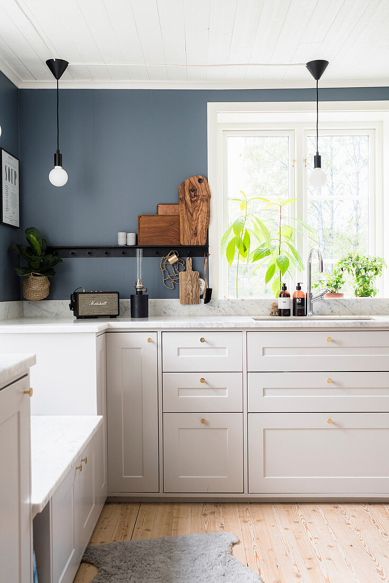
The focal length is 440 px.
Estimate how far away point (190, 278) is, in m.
2.746
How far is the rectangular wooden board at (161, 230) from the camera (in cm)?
277.1
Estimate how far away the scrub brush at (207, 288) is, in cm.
272.7
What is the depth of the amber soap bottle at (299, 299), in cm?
265.4
